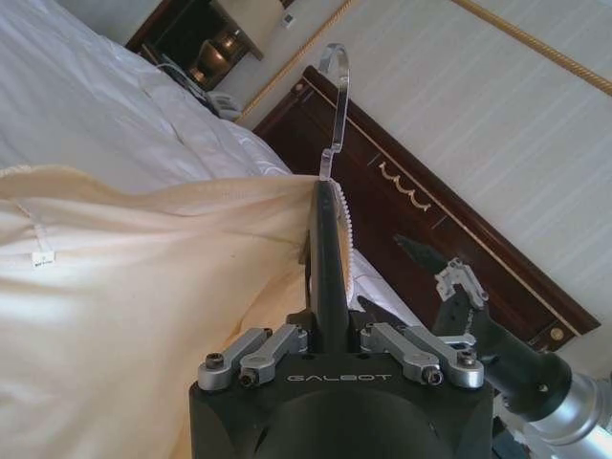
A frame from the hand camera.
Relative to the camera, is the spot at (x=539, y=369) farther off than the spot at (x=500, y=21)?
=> no
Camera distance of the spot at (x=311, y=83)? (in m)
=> The spot at (x=311, y=83) sits about 2.27 m away.
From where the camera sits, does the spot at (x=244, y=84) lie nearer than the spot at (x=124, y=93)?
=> no
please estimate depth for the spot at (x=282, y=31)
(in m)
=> That's 2.55 m.
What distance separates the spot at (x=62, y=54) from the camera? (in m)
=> Maybe 0.87 m.
